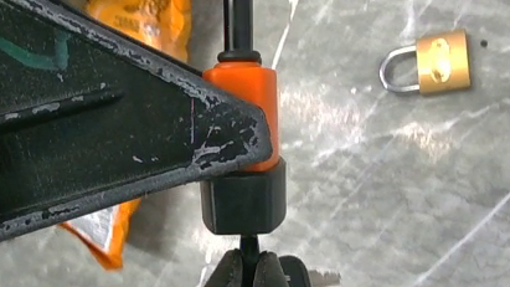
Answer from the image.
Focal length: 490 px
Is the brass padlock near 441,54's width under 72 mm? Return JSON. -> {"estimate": true}
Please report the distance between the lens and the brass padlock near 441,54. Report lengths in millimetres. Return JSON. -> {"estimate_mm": 309}
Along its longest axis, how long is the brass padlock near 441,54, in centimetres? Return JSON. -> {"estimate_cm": 5.9}
